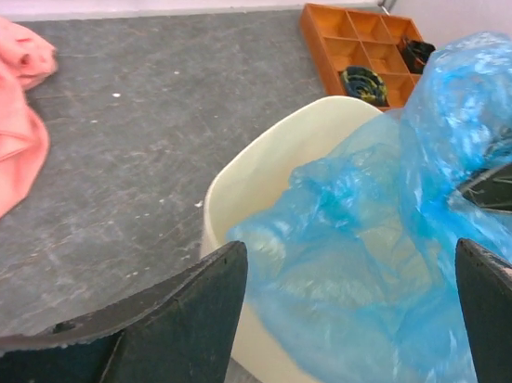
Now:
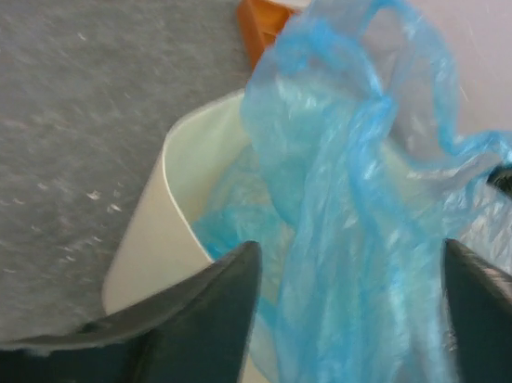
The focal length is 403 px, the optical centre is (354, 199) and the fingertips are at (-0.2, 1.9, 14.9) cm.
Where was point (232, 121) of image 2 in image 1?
[304, 128]
